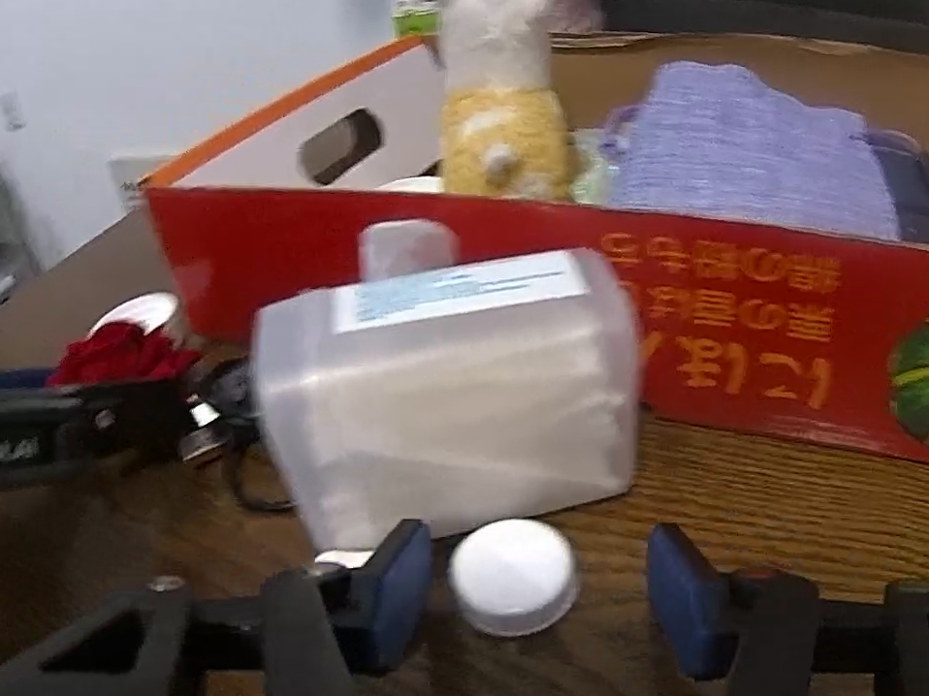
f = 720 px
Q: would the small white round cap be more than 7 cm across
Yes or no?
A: No
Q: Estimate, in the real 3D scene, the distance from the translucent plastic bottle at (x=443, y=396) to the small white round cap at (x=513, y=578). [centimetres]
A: Close to 4.5 cm.
